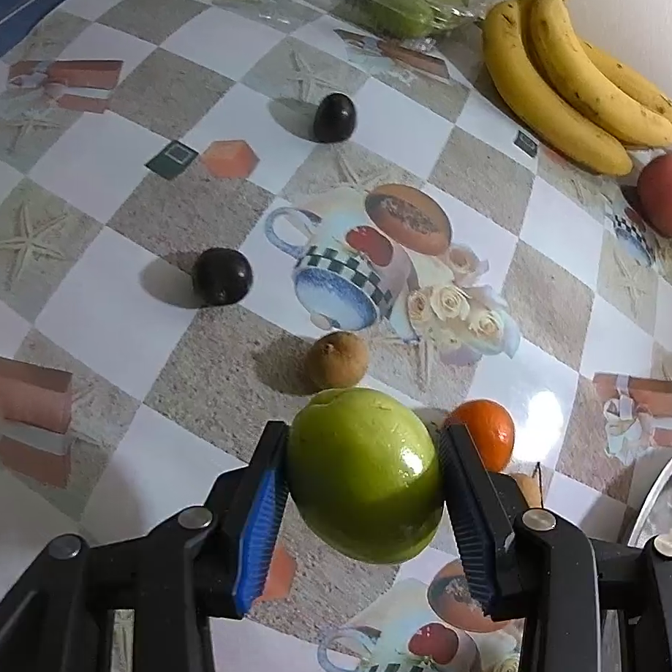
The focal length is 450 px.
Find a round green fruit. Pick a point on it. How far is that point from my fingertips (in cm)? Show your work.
Where the fingertips would meet: at (360, 432), depth ≈ 13.1 cm
Round green fruit: at (363, 462), depth ≈ 9.4 cm
Forward = object depth − fingertip depth = 9.4 − 13.1 = -3.7 cm
Right of the fingertips ≈ 0.1 cm
Down from the fingertips ≈ -0.3 cm
Distance = √(forward² + right² + down²) = √((-3.7)² + 0.1² + (-0.3)²) = 3.7 cm
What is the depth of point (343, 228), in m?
0.231
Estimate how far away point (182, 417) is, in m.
0.176
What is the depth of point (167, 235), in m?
0.202
